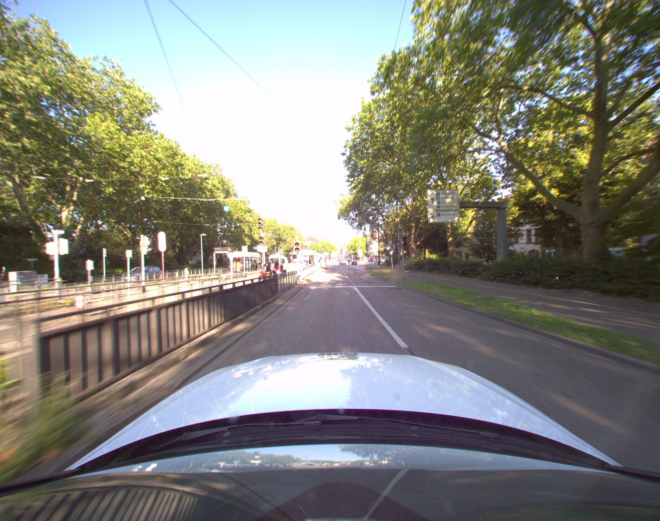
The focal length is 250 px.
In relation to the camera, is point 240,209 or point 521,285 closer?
point 521,285

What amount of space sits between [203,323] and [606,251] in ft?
44.9

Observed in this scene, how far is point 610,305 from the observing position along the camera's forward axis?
6.90 metres

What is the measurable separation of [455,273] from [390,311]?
1404 cm

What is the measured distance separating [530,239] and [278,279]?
160 ft

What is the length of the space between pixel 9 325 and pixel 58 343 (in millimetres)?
356

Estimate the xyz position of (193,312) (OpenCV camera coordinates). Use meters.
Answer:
(-2.55, 0.96, 4.45)

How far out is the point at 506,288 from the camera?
11.5 m

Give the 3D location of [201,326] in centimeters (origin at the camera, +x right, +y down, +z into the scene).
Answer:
(-253, 126, 468)

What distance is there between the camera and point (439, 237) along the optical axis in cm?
4583

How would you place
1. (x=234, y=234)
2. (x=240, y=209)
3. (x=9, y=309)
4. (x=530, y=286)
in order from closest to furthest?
1. (x=9, y=309)
2. (x=530, y=286)
3. (x=240, y=209)
4. (x=234, y=234)

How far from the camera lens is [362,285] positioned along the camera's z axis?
53.4 feet

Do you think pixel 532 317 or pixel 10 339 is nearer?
pixel 10 339

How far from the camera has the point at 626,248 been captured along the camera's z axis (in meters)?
9.34

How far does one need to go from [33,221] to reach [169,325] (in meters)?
31.2

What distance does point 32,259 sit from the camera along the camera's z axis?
22308mm

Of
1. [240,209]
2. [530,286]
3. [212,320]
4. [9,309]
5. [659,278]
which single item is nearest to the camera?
[9,309]

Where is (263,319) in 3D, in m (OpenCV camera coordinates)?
(-1.95, 1.63, 6.77)

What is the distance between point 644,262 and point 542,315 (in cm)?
633

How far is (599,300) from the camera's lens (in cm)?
762

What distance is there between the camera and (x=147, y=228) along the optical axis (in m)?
37.1

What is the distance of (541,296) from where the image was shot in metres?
8.87

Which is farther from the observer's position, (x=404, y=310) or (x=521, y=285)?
(x=521, y=285)
